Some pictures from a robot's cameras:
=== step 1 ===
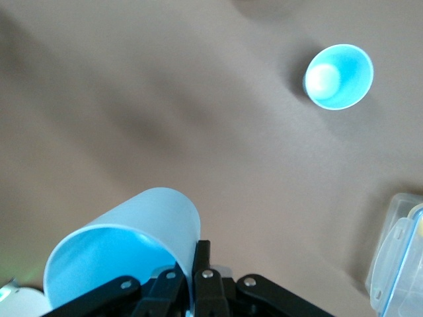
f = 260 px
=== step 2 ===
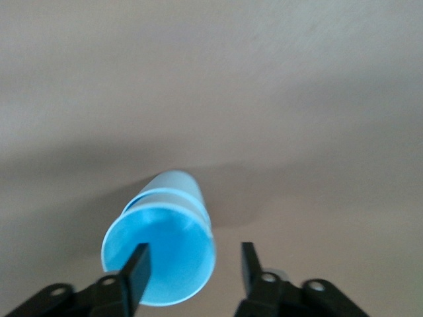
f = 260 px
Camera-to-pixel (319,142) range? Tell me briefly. 280 millimeters from the camera.
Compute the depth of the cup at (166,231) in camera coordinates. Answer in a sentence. I'd estimate 235 millimeters.
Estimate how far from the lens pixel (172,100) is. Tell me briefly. 263 millimeters, roughly.
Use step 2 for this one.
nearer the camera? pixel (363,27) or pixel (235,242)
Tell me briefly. Closer: pixel (363,27)
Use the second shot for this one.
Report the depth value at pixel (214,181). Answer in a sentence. That's 289 millimeters.
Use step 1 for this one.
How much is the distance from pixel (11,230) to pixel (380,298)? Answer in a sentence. It's about 730 millimeters.
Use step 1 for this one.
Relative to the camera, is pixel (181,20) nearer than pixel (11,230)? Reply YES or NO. YES
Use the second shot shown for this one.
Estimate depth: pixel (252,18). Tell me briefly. Roughly 247 millimeters from the viewpoint.
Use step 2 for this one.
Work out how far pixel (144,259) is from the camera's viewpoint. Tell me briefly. About 142 millimeters.
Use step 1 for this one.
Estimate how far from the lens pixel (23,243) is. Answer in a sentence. I'd say 556 millimeters.
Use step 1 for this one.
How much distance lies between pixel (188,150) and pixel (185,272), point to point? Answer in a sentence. The distance is about 337 millimeters.
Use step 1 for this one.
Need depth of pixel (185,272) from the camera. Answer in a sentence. I'd say 120 millimeters.
